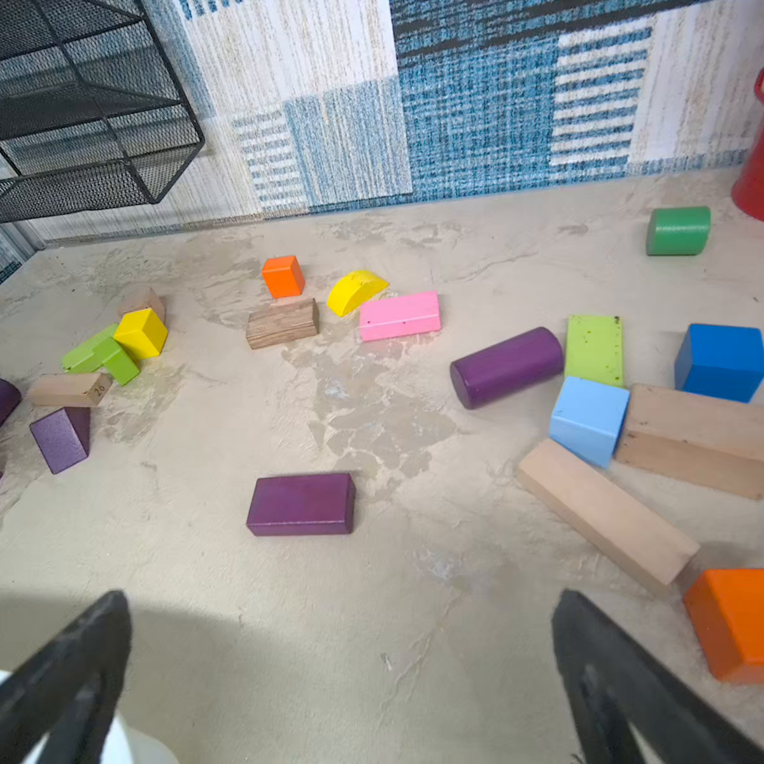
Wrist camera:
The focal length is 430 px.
After mirroring the image horizontally, which of the two has the larger x coordinate, the purple bar or the purple cylinder at (506, 367)? the purple bar
If this picture were rotated 90 degrees clockwise, which of the purple cylinder at (506, 367) or the purple bar would be further left? the purple bar
To line up the gripper with the purple cylinder at (506, 367), which way, right or left, should the purple cylinder at (506, 367) be moved in the camera's view? left
If this picture were rotated 90 degrees clockwise, which of the purple cylinder at (506, 367) or the purple bar would be further left? the purple bar
